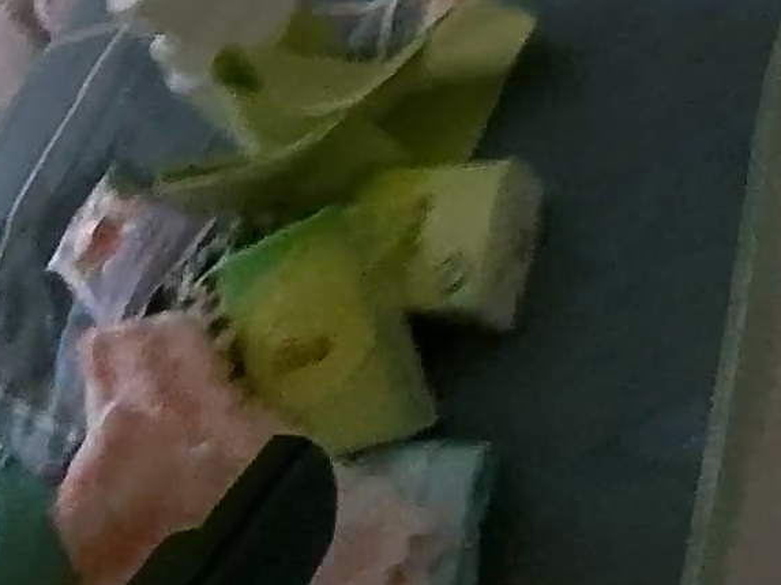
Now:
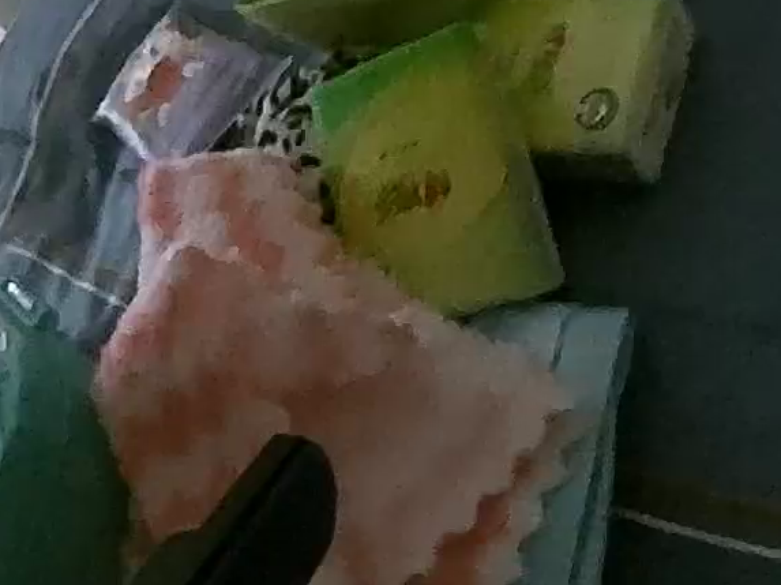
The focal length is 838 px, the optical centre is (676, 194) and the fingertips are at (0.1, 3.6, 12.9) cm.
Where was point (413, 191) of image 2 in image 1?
[303, 351]
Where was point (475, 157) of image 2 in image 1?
[350, 321]
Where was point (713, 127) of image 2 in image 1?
[563, 276]
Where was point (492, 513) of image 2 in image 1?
out of view
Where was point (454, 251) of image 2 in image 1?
[337, 400]
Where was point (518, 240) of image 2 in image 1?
[389, 390]
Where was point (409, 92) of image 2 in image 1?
[295, 266]
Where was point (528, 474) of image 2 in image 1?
out of view
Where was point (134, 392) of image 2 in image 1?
[85, 521]
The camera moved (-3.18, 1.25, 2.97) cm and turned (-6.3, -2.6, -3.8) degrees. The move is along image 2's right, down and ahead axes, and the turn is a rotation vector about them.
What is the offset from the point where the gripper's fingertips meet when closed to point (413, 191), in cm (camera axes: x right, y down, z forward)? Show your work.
Match in image 1: (303, 351)
Lens distortion: too large to triangulate
Estimated depth ~ 17.9 cm
Right of the camera ~ -5.8 cm
Down from the camera ~ -0.1 cm
Offset = (right, down, depth) - fingertips = (-5.8, -0.1, 17.9) - (0.1, 3.6, 12.9) = (-5.9, -3.7, 5.0) cm
Between the fingers? no
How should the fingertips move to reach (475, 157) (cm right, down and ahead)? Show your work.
Match in image 1: (350, 321)
Lens distortion: too large to triangulate
Estimated depth ~ 17.8 cm
Right of the camera = (x - centre x) * depth / focal length = (475 - 676) * 17.8 / 838 = -4.3 cm
Down from the camera = (y - centre y) * depth / focal length = (157 - 194) * 17.8 / 838 = -0.8 cm
Offset = (right, down, depth) - fingertips = (-4.3, -0.8, 17.8) - (0.1, 3.6, 12.9) = (-4.4, -4.4, 4.9) cm
Between the fingers? no
